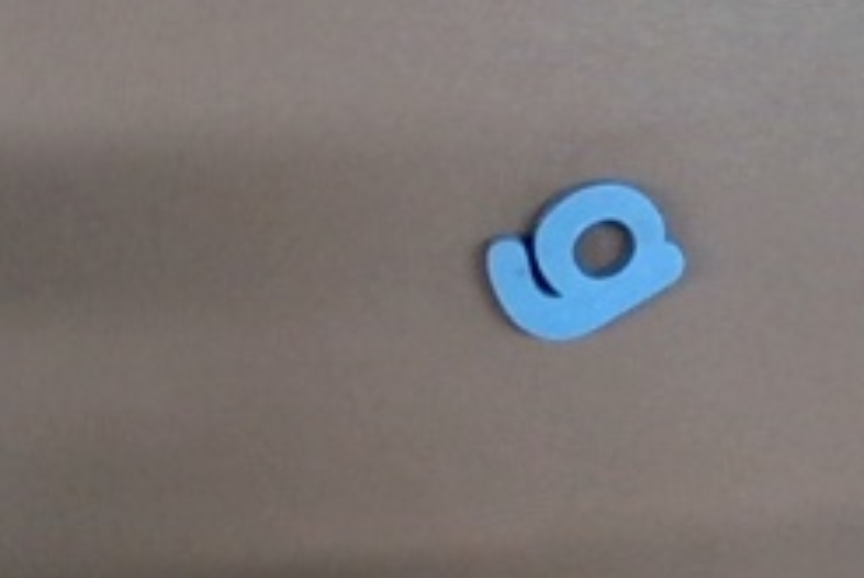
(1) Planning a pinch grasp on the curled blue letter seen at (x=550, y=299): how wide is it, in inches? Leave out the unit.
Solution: 1.3
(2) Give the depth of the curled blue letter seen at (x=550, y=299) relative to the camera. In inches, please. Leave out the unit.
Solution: 9.7
